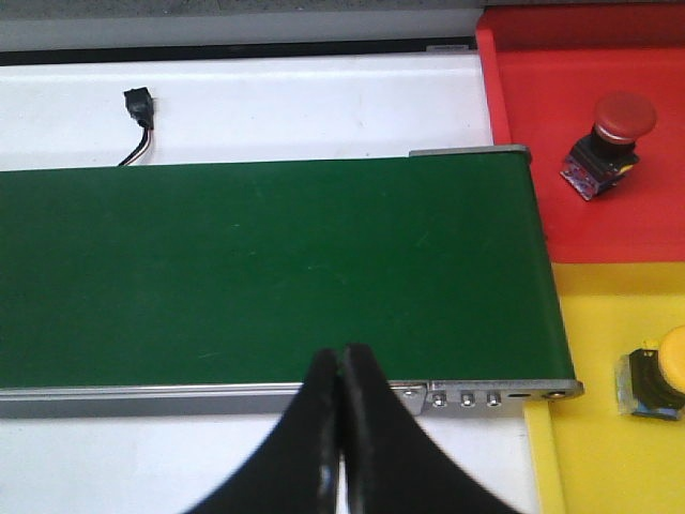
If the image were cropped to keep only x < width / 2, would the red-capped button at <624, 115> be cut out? yes
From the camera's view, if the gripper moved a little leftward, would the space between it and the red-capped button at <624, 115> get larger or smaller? larger
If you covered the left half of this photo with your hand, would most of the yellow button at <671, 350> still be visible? yes
